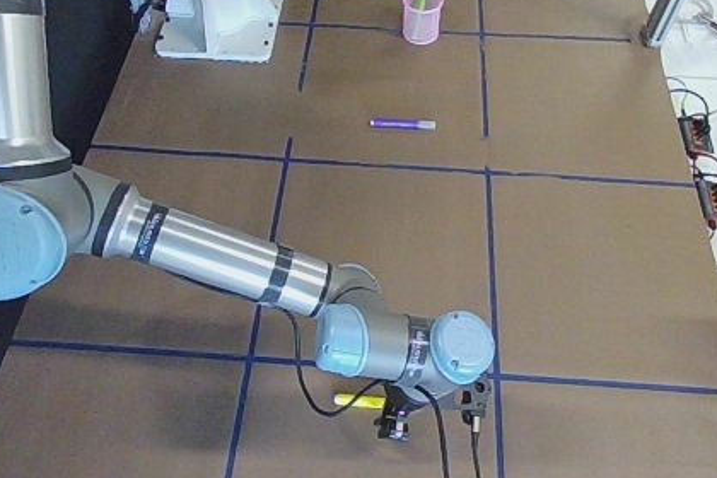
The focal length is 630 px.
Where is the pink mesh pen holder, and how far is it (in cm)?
(420, 16), 141.1 cm
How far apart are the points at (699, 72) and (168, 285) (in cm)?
131.9
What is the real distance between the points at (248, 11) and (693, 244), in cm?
104.4
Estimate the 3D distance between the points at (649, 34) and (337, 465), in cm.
112.8
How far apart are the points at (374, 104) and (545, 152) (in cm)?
36.8
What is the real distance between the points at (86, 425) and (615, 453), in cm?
80.2
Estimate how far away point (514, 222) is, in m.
1.178
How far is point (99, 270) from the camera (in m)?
1.115
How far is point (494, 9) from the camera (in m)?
1.519
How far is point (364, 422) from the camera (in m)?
0.968
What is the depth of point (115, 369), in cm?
101.3
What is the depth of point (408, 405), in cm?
82.4
